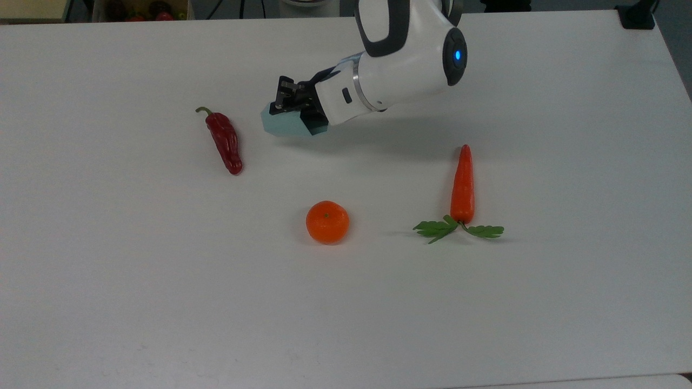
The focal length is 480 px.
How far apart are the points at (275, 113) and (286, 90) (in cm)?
9.1
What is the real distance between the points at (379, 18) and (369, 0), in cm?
2.8
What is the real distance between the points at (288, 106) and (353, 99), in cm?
16.7
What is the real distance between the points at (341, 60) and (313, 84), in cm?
5.9
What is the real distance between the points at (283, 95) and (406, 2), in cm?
25.2
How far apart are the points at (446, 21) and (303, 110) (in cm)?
28.6
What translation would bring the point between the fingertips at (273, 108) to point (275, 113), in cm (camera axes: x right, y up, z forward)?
0.4, -1.0, -0.6
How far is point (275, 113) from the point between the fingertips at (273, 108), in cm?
1.2
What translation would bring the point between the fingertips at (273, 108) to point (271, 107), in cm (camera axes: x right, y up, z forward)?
-0.1, -0.2, -1.9
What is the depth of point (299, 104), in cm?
78.1
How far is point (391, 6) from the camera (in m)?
0.601
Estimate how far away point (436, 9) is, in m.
0.618
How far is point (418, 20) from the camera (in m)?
0.605
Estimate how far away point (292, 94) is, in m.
0.801
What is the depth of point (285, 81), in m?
0.753
